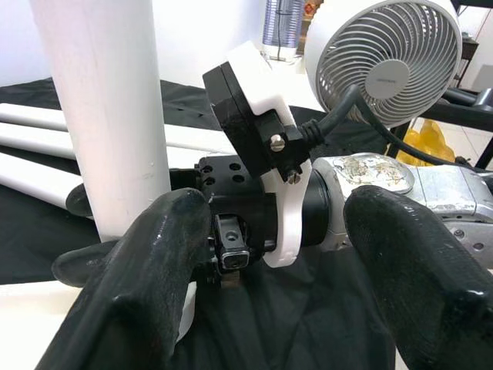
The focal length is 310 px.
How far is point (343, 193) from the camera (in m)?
0.161
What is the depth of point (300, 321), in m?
0.214
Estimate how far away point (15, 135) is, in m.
0.329
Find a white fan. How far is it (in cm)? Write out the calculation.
Location: (385, 69)
Edge pixels: (306, 63), (458, 63)
Apparent size = 458 - 306 = 152 px
Real size: about 24.9 cm
Depth = focal length * real size / apparent size = 310 * 24.9 / 152 = 50.8 cm
